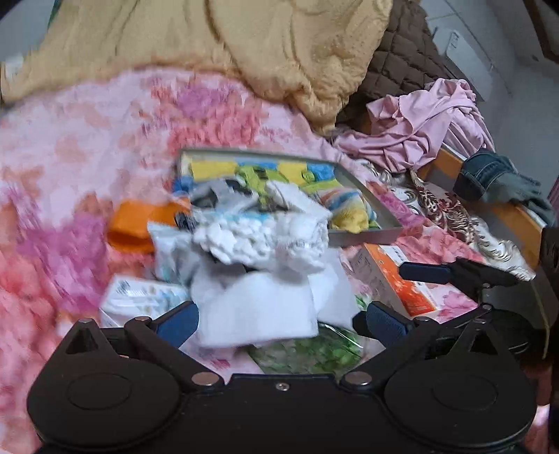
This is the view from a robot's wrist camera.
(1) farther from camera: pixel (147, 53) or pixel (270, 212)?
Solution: pixel (147, 53)
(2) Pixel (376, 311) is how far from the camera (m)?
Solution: 0.124
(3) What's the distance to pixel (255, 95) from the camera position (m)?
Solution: 0.652
